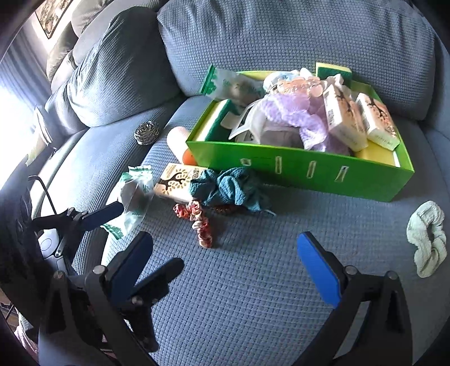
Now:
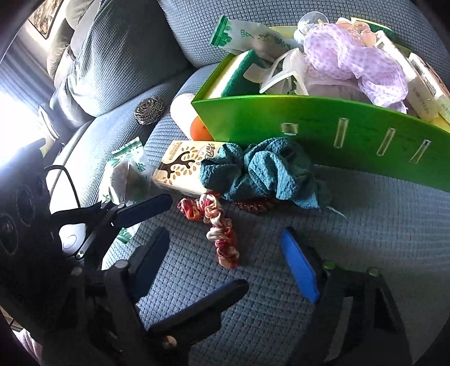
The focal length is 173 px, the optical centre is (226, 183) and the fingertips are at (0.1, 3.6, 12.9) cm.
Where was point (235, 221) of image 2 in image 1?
[210, 219]
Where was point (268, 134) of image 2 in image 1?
[234, 163]
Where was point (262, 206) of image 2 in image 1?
[228, 209]
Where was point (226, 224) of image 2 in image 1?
[205, 220]
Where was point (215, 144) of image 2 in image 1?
[199, 168]
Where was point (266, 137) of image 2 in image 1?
[231, 166]
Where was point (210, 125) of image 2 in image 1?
[196, 156]
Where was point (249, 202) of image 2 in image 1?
[219, 207]
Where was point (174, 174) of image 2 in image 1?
[170, 187]
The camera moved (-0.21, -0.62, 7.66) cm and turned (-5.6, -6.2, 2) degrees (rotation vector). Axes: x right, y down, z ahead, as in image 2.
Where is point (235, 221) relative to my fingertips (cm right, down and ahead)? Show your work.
Match in image 1: (210, 219)
Lens distortion: small
With the camera's turn undone = (210, 219) rotated by (5.6, 6.2, -2) degrees = (230, 202)
Disparity in y = 202 - 221 = -19 px
Pixels from centre = 202 - 183 = 19 px
Depth = (focal length × move down - pixels from centre × move ahead) / disparity = (173 × (-0.62) - 19 × 7.66) / (-19) = (-107.26 - 145.54) / (-19) = -252.8 / (-19) = 13.3 cm
Right of the camera = (x - centre x) × depth / focal length = (235 - 226) × 13.3 / 173 = 0.7 cm
Down from the camera = (y - centre y) × depth / focal length = (221 - 183) × 13.3 / 173 = 2.9 cm
From the fingertips = (right, down, depth) - fingertips = (0.7, 2.9, 13.3) - (0.1, 3.6, 12.9) = (0.6, -0.7, 0.4) cm
Between the fingers? maybe
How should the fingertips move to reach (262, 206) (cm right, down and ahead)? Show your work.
Match in image 1: (228, 209)
Lens distortion: small
With the camera's turn undone = (228, 209) rotated by (5.6, 6.2, -2) degrees = (247, 192)
Disparity in x = 247 - 262 = -15 px
Pixels from centre = 247 - 226 = 21 px
Depth = (focal length × move right - pixels from centre × move ahead) / disparity = (173 × (-0.21) - 21 × 7.66) / (-15) = (-36.33 - 160.86) / (-15) = -197.19 / (-15) = 13.1 cm
Right of the camera = (x - centre x) × depth / focal length = (262 - 226) × 13.1 / 173 = 2.7 cm
Down from the camera = (y - centre y) × depth / focal length = (206 - 183) × 13.1 / 173 = 1.7 cm
From the fingertips = (right, down, depth) - fingertips = (2.7, 1.7, 13.1) - (0.1, 3.6, 12.9) = (2.6, -1.9, 0.2) cm
Between the fingers? maybe
